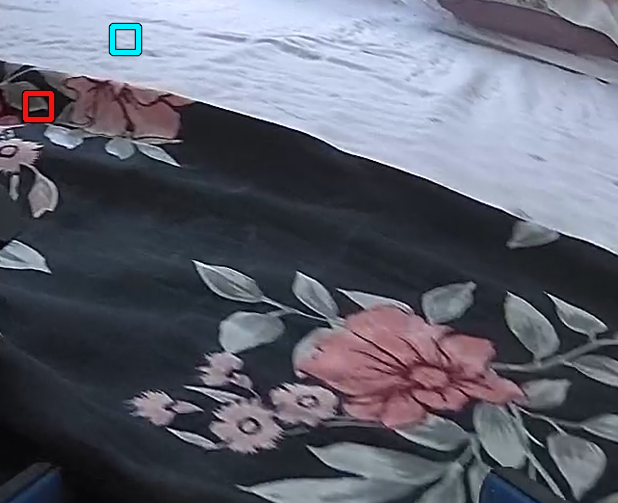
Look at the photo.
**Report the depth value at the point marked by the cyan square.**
0.680 m.

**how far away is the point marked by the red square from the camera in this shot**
0.359 m.

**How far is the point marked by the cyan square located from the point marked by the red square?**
0.350 m.

